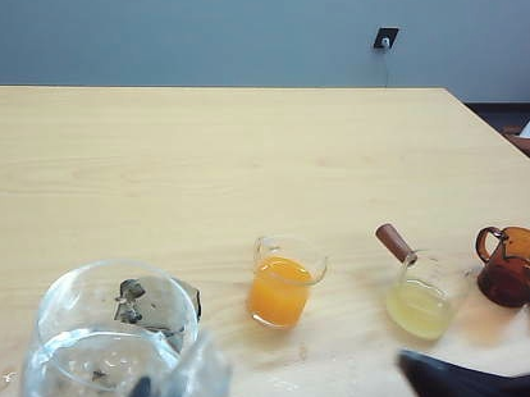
Please work out how wide the orange juice is. Give it in inches. Digits only.
Answer:
1.8
